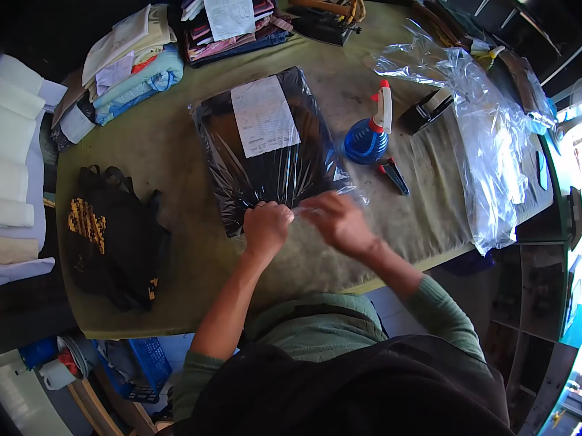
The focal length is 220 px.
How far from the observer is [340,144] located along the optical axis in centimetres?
47.1

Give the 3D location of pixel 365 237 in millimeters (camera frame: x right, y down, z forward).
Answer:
(112, 29, 327)

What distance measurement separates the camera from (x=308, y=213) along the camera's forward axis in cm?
34.6

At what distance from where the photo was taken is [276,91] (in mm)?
417

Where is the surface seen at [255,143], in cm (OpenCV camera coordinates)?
(-6.8, -14.4, 41.2)

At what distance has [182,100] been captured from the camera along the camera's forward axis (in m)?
0.478

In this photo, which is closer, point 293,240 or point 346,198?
point 346,198

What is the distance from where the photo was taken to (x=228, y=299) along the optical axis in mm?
300

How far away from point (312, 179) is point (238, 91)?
0.855 feet

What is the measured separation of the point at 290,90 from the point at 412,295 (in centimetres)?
45.2

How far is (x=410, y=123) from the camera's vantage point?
45.7 cm

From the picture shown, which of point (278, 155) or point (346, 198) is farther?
point (278, 155)

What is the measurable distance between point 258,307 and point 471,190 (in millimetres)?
620

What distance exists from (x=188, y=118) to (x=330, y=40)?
0.453 meters

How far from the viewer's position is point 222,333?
26.6cm

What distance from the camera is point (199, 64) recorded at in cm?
48.0

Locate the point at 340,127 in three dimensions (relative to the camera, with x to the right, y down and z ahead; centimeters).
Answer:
(11.2, -20.9, 47.6)

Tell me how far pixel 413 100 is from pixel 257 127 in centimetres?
42.8

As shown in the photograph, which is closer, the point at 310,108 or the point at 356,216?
the point at 356,216

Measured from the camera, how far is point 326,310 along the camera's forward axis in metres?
0.365

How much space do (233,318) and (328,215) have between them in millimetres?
204
